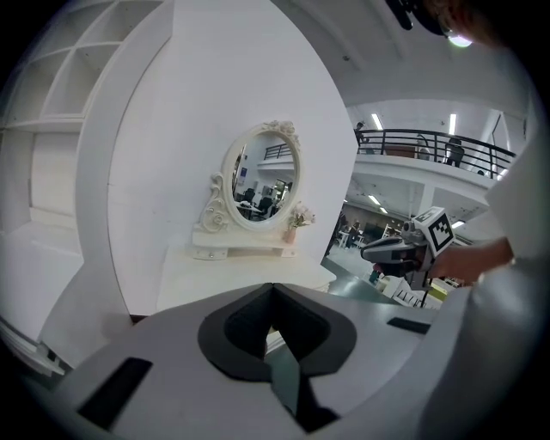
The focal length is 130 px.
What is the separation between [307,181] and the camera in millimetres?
957

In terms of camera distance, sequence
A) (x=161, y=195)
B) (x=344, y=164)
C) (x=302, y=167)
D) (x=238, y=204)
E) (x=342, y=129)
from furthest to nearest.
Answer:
1. (x=344, y=164)
2. (x=342, y=129)
3. (x=302, y=167)
4. (x=238, y=204)
5. (x=161, y=195)

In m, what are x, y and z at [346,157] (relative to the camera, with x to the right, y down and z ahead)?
(0.800, -0.676, 1.209)

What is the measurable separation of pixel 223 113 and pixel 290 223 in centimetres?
80.7

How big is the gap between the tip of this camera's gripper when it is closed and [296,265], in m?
0.796

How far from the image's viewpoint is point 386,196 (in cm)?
450.6

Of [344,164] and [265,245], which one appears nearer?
[265,245]

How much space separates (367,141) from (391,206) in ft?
12.536

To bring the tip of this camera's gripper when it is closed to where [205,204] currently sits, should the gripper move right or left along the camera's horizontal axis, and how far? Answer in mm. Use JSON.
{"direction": "left", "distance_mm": 361}

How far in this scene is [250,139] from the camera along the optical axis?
0.630m

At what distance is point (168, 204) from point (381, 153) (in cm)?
439.7

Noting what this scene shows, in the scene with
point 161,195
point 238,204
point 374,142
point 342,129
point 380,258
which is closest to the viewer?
point 380,258

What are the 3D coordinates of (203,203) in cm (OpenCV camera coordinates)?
(-36.4, -8.9, 63.2)

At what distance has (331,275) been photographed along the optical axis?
0.824 m

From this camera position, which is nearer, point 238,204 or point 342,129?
point 238,204

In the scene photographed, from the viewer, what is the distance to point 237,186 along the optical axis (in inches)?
27.67

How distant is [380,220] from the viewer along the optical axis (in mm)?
5244

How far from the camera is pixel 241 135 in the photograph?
61.1 centimetres

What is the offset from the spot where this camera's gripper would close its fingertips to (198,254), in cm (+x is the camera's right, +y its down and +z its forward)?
(-35.8, 11.2, 44.8)

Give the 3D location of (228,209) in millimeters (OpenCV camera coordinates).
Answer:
(-242, -60, 684)

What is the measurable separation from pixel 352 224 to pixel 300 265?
6.332 meters

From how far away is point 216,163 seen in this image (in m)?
0.603

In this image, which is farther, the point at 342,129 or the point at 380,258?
the point at 342,129

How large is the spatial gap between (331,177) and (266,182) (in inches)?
27.13

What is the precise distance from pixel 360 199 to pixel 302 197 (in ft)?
19.234

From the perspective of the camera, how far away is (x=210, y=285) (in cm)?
44.9

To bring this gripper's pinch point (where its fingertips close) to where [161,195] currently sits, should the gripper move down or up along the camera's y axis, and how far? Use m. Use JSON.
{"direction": "up", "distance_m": 0.174}
